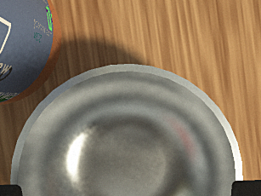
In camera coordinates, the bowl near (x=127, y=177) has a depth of 14.1 centimeters.
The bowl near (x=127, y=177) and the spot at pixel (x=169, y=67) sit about 6.1 centimeters from each other.
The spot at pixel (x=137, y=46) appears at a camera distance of 14.5 centimeters.
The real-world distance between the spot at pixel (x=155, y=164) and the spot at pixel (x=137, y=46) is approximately 6.2 centimeters.
